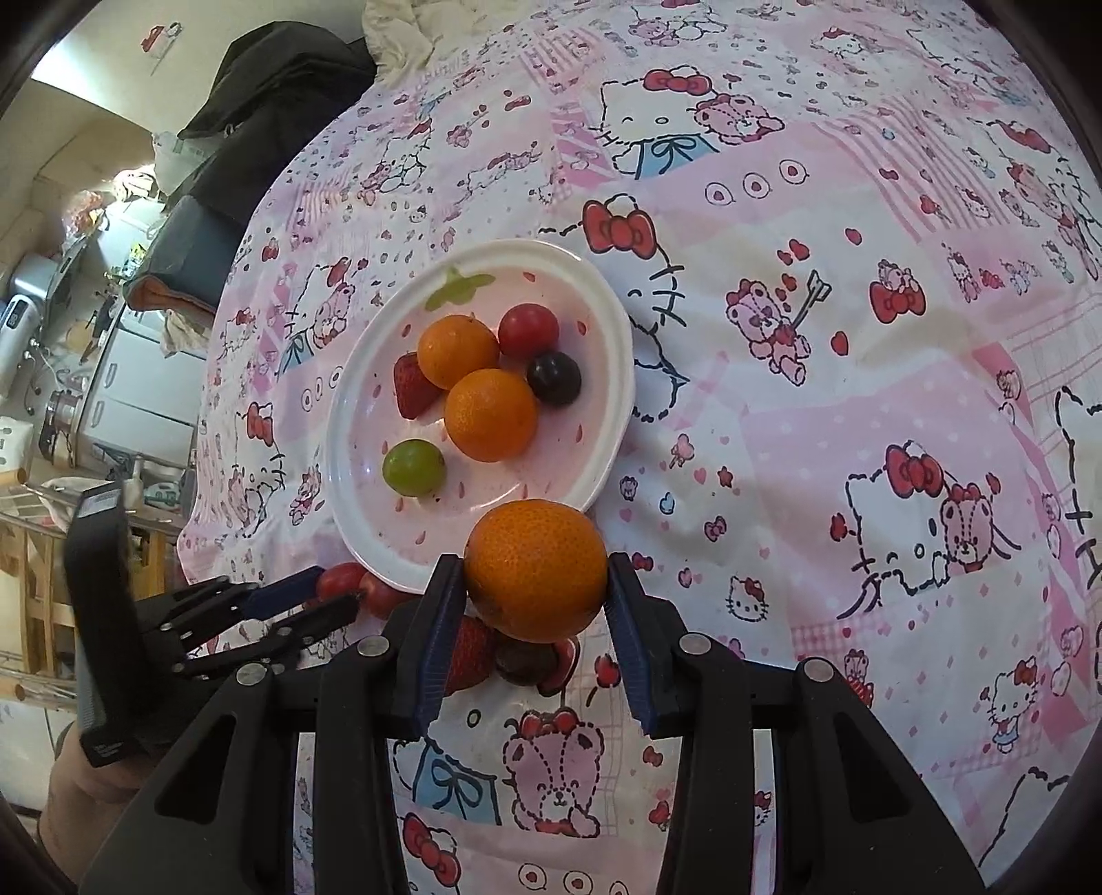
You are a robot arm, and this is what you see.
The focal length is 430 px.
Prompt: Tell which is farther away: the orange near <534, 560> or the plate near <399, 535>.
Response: the plate

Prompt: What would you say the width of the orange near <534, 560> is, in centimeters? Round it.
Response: 4 centimeters

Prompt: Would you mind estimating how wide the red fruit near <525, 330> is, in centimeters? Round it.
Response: 3 centimeters

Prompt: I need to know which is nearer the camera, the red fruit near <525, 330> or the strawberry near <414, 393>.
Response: the red fruit

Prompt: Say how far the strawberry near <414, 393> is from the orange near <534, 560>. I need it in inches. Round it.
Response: 6 inches

